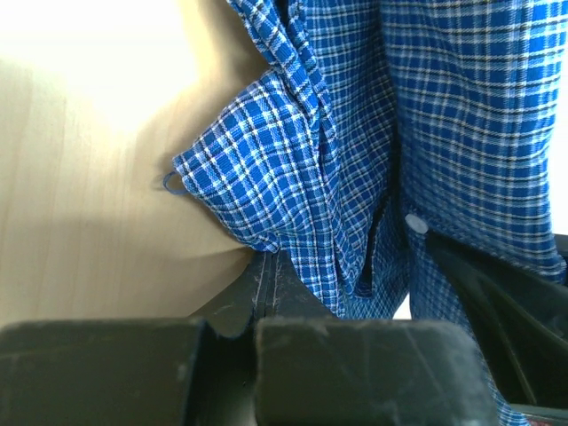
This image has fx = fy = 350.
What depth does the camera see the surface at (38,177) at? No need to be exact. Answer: Roughly 84 millimetres.
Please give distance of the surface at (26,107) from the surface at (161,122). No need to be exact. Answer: Roughly 32 millimetres.
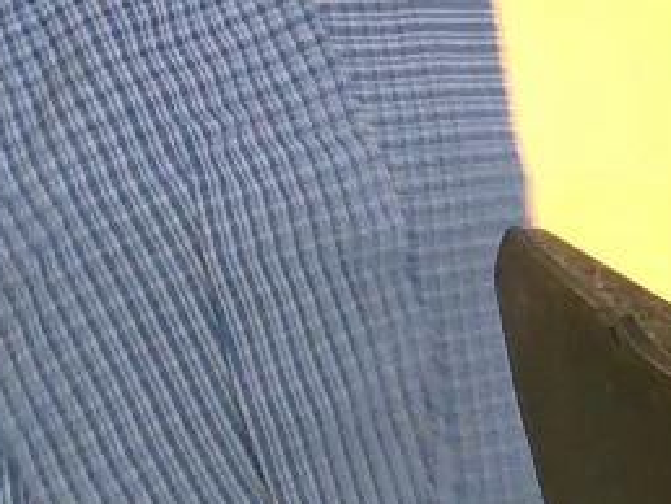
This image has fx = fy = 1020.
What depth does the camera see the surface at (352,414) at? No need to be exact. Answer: Roughly 380 millimetres.
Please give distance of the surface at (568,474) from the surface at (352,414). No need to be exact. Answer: Roughly 257 millimetres.
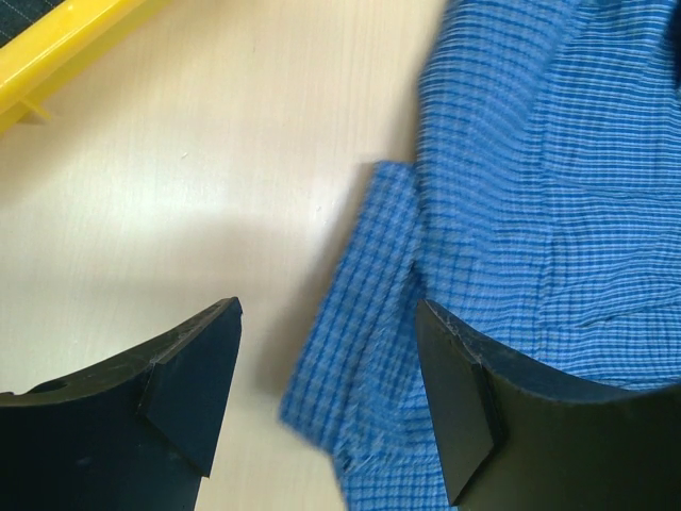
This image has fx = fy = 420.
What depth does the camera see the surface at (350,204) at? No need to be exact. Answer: Roughly 259 millimetres.
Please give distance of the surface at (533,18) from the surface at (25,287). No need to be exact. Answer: Roughly 328 millimetres.
